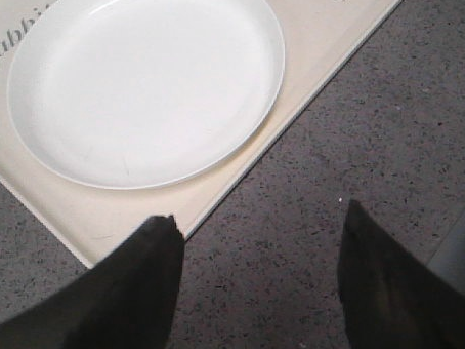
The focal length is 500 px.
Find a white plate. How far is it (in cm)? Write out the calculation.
Pixel: (150, 72)
Edges: (21, 138), (273, 12)
Size in pixels = √((273 − 21)² + (138 − 12)²) = 282 px
Real size ≈ 18.3 cm
Depth = focal length × real size / size in pixels = 500 × 18.3 / 282 = 32.4 cm
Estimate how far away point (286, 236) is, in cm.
28.8
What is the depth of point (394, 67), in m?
0.34
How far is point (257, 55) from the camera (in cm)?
34.6
